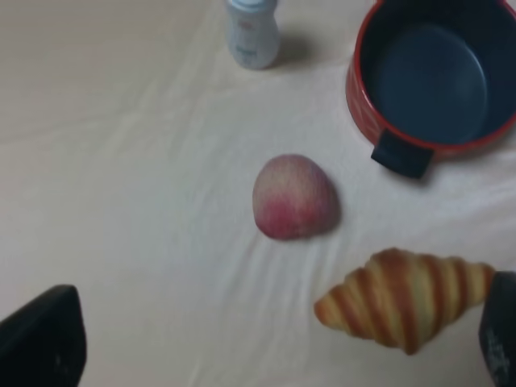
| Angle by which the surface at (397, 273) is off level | 25° |
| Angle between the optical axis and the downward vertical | 9° |
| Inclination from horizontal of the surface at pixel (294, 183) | 13° |
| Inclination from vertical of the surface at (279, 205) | 66° |
